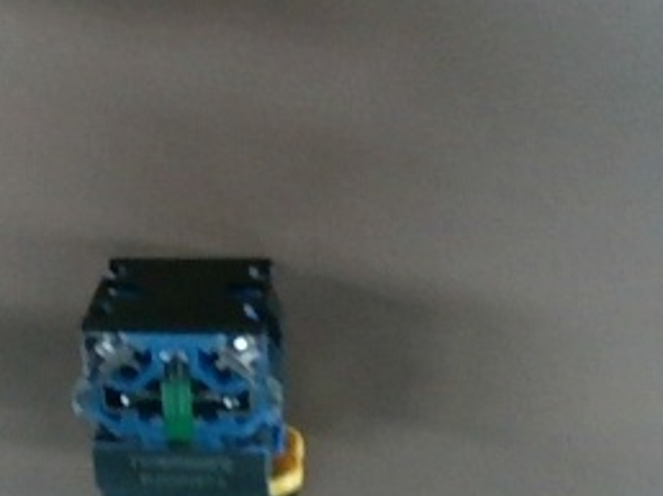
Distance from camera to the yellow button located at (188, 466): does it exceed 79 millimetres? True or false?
true
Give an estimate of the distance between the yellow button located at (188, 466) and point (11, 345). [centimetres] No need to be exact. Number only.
5
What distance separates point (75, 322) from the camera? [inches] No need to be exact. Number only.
8
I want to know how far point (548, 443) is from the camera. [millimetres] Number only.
213
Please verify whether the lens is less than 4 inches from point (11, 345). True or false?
false
